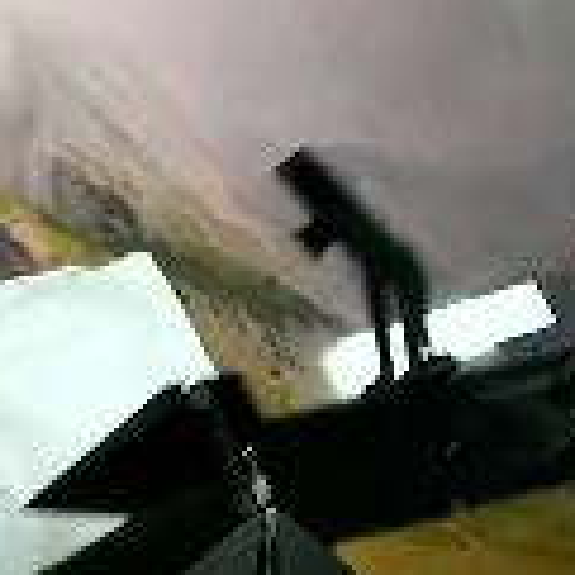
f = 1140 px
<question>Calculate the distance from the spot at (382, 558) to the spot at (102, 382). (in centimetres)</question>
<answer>22.0 centimetres</answer>
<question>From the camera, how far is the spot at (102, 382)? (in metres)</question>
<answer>0.664 metres</answer>
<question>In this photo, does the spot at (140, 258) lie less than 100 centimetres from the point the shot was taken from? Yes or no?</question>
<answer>Yes</answer>
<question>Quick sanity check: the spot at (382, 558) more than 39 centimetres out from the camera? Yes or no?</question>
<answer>Yes</answer>
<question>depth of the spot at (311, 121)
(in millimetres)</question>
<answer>878 millimetres</answer>
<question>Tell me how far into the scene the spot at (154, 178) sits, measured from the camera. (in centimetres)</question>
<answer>76.0 centimetres</answer>
